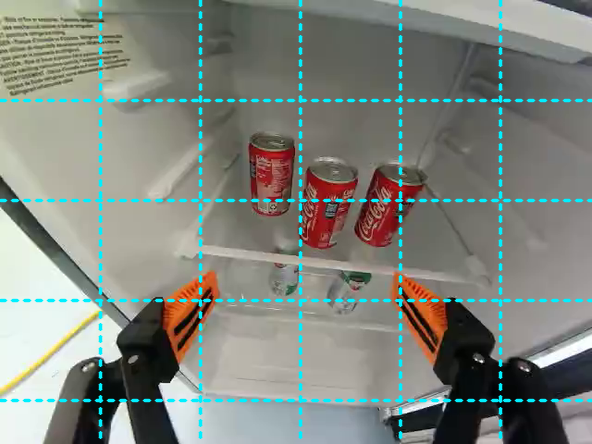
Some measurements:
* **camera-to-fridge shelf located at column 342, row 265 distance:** 11.0 inches.
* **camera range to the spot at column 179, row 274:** 10.9 inches.
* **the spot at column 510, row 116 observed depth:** 10.8 inches.
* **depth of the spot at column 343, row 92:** 15.0 inches.
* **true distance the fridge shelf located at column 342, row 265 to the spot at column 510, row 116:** 11.3 inches.
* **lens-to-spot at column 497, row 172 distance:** 11.3 inches.
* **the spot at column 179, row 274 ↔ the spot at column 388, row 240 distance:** 10.8 inches.
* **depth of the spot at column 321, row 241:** 11.0 inches.
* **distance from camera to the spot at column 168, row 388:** 18.1 inches.
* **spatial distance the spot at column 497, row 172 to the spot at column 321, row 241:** 9.9 inches.
